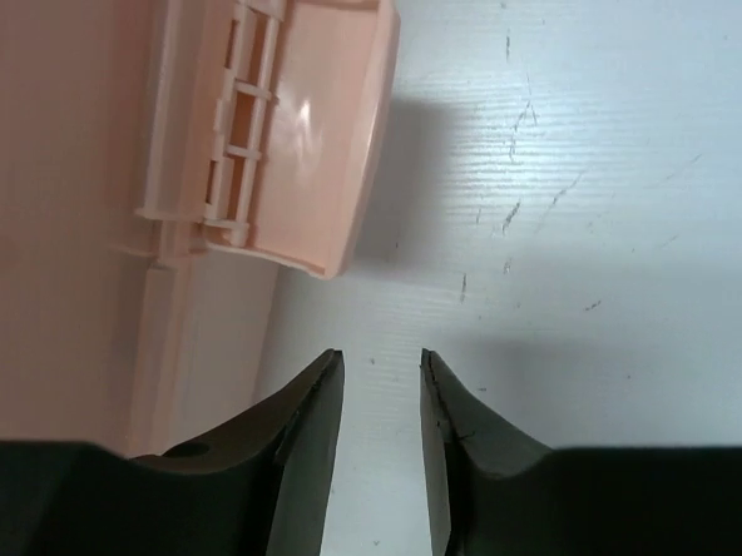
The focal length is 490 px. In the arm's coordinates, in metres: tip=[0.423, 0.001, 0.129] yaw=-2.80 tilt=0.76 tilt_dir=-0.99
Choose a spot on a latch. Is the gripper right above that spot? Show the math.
Latch: at (301, 138)
Spot straight below the gripper: (438, 307)
Gap right in the image: about -0.033 m
Gap up in the image: about 0.070 m
Image right, in the arm's axes = (cos(yaw), sin(yaw)) = (cos(-2.80), sin(-2.80)) = (-0.942, -0.335)
Image up, in the arm's axes = (-sin(yaw), cos(yaw)) = (0.335, -0.942)
Move = gap right * image right + gap up * image up = -0.033 * (-0.942, -0.335) + 0.070 * (0.335, -0.942) = (0.055, -0.055) m
Target = tip + move = (0.423, 0.001) + (0.055, -0.055) = (0.478, -0.054) m
Distance to move = sqrt(0.055^2 + (-0.055)^2) = 0.078 m
Lined up (within 0.02 m)? 0.078 >= 0.02, so no
